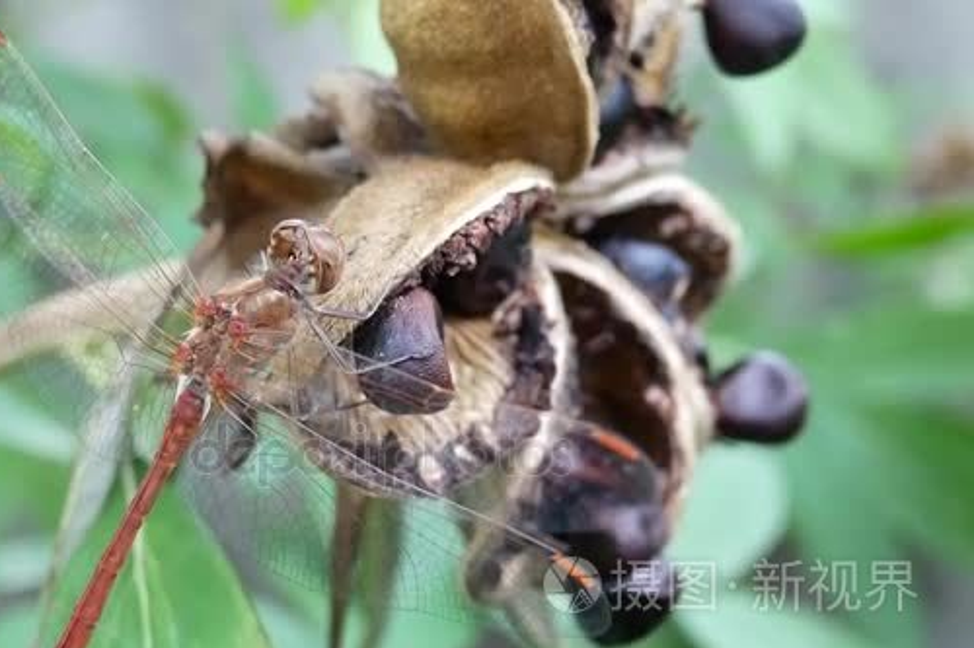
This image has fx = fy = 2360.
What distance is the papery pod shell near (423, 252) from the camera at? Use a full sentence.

The camera depth at the papery pod shell near (423, 252) is 14.7 cm.

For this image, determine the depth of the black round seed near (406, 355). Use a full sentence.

The z-distance from the camera to the black round seed near (406, 355) is 14.5 cm.

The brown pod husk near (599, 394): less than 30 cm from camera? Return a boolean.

true

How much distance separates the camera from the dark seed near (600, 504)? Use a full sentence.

The camera is separated from the dark seed near (600, 504) by 16.1 cm.

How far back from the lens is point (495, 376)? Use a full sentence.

In this image, the depth of point (495, 376) is roughly 15.6 cm.

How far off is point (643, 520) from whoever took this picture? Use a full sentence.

From the look of it, point (643, 520) is 16.2 cm from the camera.

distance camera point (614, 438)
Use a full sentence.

Measured from the camera, point (614, 438) is 16.3 cm away.

